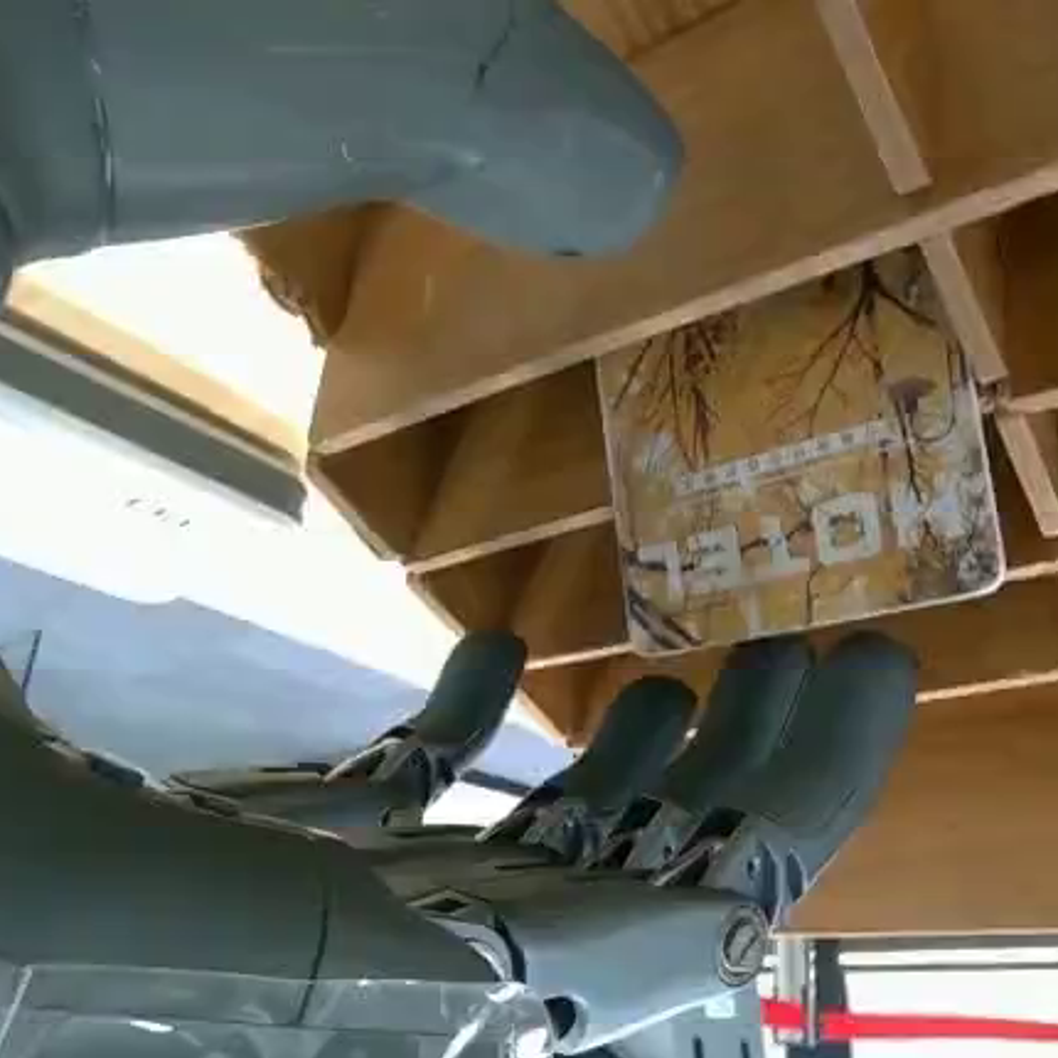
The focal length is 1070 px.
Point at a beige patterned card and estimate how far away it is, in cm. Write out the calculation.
Position in the image: (803, 493)
Edges: (613, 487), (980, 417)
Span in pixels = √((980 - 613)² + (487 - 417)²) = 374 px
Actual span ≈ 5.0 cm
Depth = focal length × actual span / span in pixels = 1070 × 5.0 / 374 = 14.3 cm
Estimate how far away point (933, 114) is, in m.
0.115
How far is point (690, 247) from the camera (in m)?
0.131
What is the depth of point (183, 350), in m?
0.281
